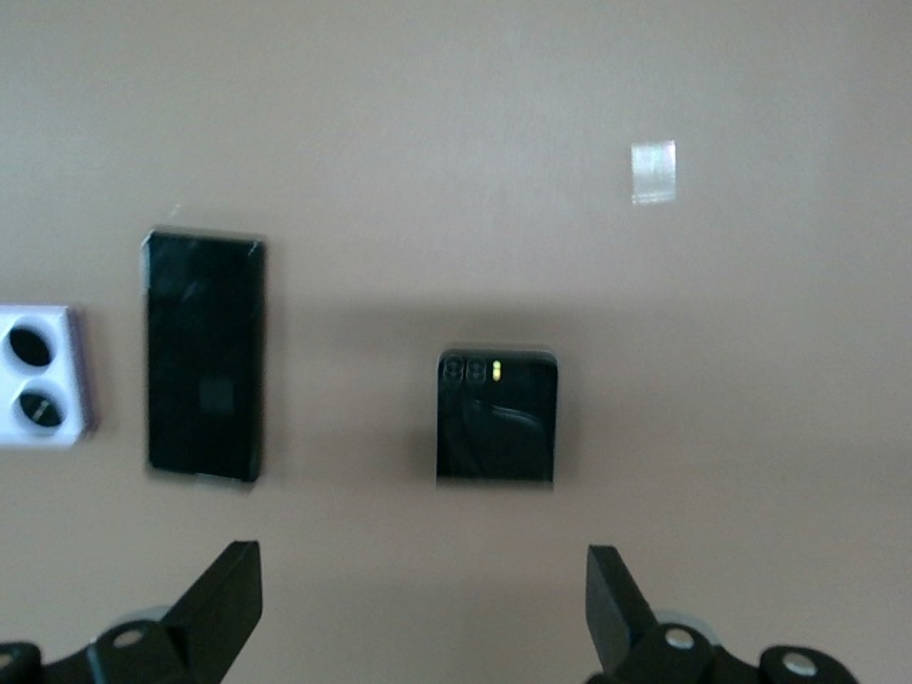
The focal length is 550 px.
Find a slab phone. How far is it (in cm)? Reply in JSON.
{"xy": [204, 356], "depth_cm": 33.3}
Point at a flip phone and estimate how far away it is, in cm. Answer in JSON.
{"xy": [496, 416], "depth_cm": 32.1}
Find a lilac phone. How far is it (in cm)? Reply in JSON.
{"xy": [43, 396], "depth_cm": 34.2}
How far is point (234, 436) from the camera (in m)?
0.342
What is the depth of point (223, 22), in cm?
30.3
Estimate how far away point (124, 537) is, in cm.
37.6
